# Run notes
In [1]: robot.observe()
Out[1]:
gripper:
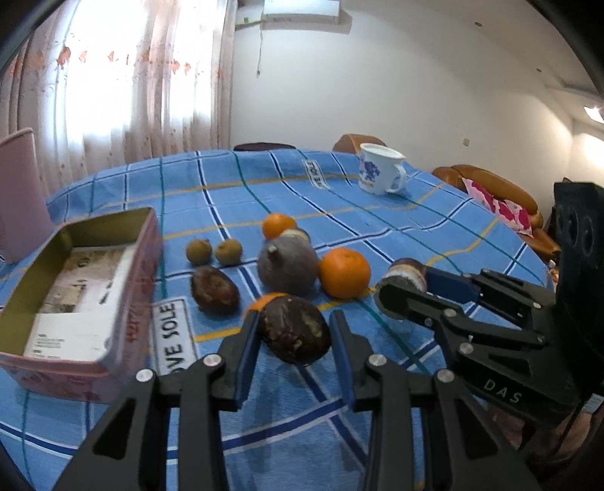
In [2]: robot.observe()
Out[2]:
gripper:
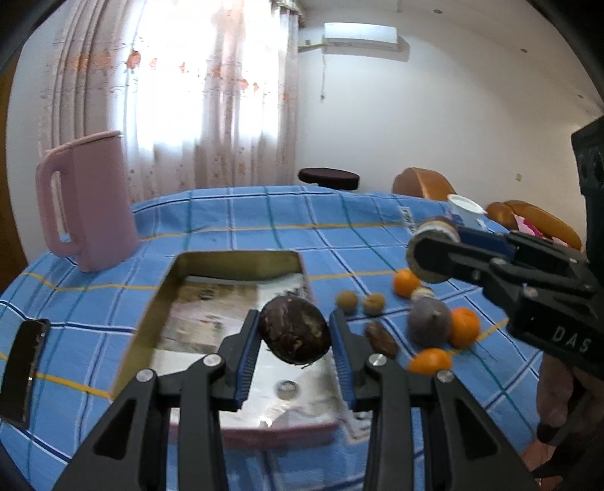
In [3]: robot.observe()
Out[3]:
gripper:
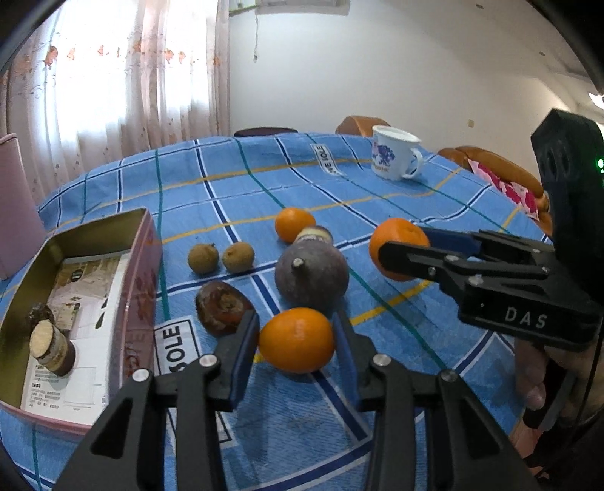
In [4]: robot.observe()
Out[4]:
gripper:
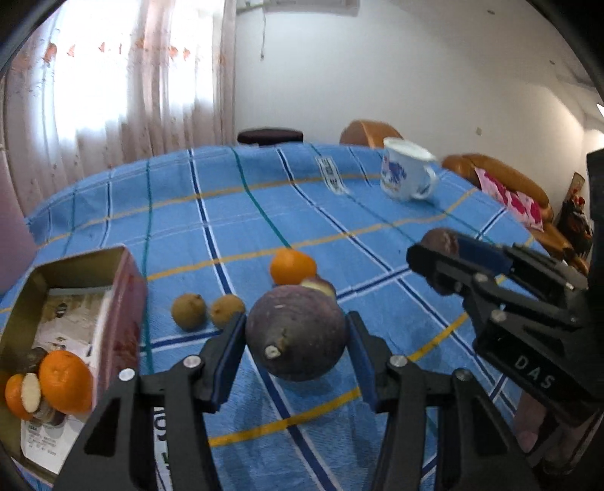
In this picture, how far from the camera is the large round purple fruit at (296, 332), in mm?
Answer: 92 millimeters.
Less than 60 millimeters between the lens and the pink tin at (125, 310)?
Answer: No.
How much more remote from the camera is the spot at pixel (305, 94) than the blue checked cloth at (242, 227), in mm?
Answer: 1691 millimeters.
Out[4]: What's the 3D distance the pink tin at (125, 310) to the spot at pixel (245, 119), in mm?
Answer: 2571 millimeters.
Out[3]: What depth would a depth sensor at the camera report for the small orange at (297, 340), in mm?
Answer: 101 millimeters.
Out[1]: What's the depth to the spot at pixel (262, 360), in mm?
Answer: 139 millimeters.
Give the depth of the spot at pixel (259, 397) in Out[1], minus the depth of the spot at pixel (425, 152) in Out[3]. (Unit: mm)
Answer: -336 millimeters.
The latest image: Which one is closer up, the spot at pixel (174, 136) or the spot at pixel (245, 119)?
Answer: The spot at pixel (174, 136).
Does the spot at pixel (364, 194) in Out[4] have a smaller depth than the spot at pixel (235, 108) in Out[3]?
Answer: Yes.
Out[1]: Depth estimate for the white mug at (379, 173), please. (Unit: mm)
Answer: 435 millimeters.
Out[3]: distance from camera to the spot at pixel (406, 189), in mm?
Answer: 382 millimeters.
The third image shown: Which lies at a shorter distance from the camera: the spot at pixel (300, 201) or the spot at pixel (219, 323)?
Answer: The spot at pixel (219, 323).
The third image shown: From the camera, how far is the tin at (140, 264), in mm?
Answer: 141 millimeters.
